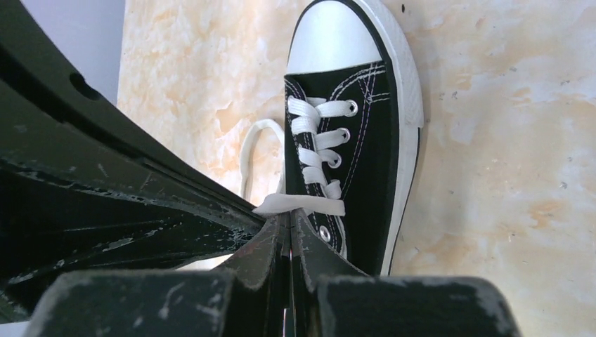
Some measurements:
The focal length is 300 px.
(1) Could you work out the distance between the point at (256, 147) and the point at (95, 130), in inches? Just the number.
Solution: 7.6
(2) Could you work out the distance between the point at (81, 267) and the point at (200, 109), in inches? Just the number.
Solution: 10.5
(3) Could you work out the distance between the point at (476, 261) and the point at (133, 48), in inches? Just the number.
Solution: 21.1
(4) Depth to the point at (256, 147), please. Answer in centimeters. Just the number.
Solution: 27.8
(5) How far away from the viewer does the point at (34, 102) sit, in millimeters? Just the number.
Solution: 75
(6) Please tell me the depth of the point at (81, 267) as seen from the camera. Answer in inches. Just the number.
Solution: 3.9
